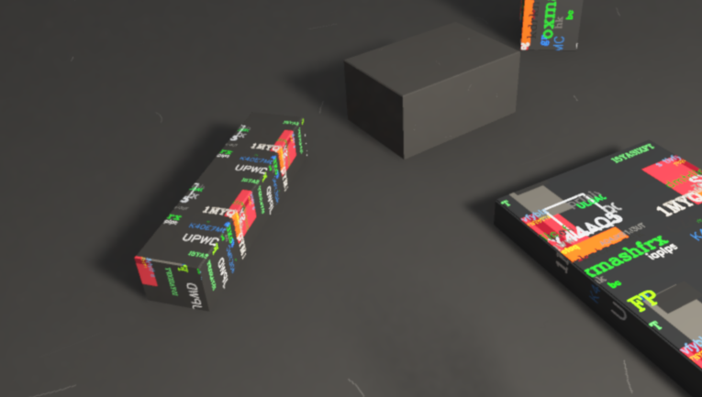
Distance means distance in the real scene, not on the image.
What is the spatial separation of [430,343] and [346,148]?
227 mm

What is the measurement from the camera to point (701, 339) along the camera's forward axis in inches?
15.58

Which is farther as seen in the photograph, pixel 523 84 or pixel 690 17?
pixel 690 17

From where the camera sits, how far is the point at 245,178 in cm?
52.0

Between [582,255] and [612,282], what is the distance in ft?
0.093

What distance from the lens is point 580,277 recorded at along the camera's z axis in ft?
1.472

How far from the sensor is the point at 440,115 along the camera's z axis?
59.4 centimetres

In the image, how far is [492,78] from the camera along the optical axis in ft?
1.994

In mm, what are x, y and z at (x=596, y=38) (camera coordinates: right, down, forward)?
(258, -168, 761)

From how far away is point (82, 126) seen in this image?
0.674 metres

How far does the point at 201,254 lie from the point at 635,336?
0.865 feet

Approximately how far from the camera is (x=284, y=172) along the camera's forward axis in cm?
56.4

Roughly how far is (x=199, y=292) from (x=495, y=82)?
30.9 centimetres

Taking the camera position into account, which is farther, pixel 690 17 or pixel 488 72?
pixel 690 17

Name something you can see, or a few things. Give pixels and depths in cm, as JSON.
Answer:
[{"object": "box", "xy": [431, 88], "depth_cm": 57.4}]

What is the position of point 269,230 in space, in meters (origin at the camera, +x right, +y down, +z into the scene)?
(-0.060, 0.023, 0.532)

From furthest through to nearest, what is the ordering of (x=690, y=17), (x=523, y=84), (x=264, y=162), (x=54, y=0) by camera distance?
(x=54, y=0)
(x=690, y=17)
(x=523, y=84)
(x=264, y=162)

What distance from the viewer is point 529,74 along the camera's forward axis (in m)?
0.704
